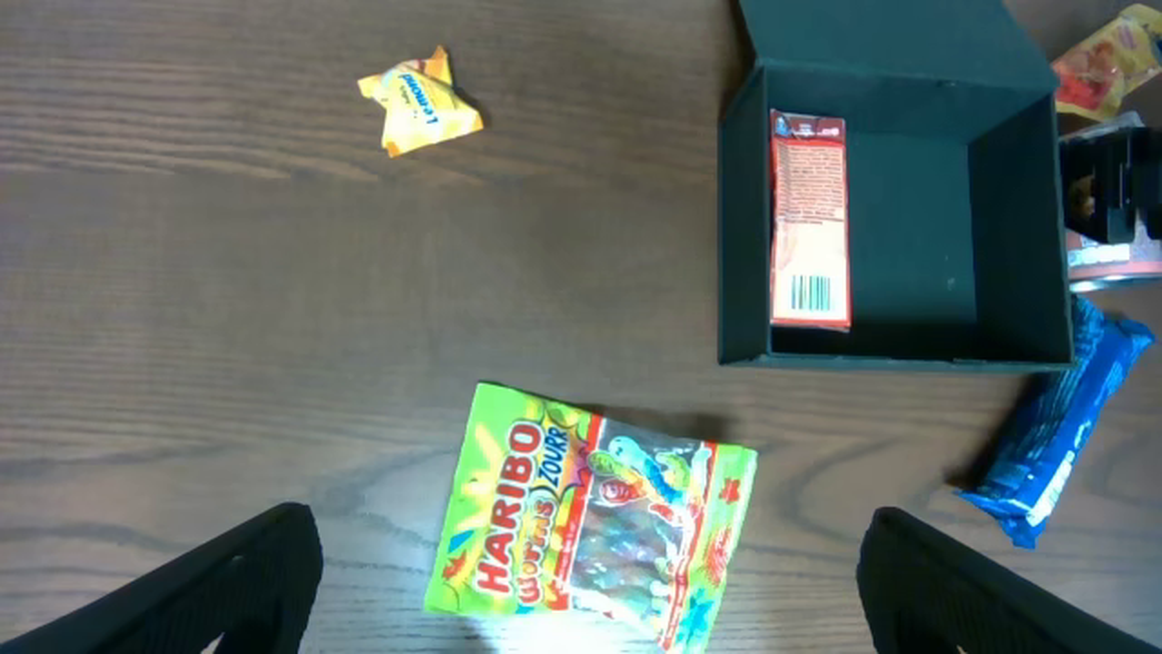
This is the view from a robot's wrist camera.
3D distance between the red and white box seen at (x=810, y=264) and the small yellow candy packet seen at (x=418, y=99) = 28 cm.
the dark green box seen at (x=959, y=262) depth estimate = 44 cm.
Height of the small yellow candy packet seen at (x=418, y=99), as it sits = 4 cm.
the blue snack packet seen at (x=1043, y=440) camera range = 39 cm.
